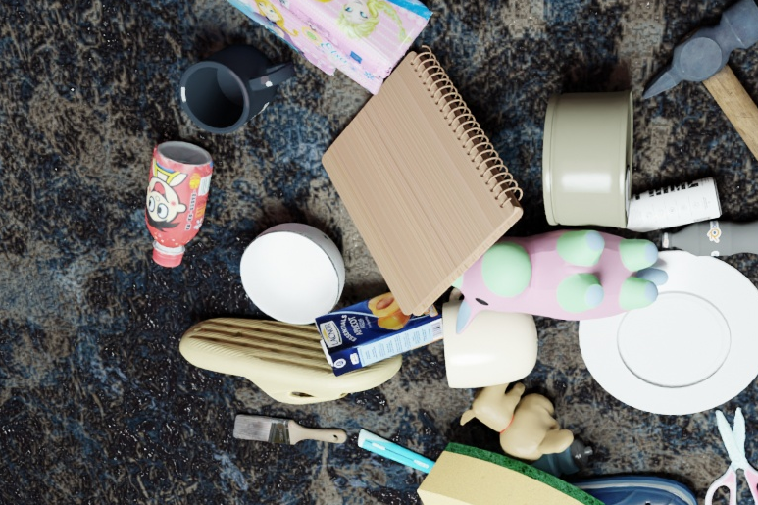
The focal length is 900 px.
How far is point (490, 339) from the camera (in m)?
0.939
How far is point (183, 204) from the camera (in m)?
0.957
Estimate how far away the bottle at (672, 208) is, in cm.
91.0
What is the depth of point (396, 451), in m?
1.129
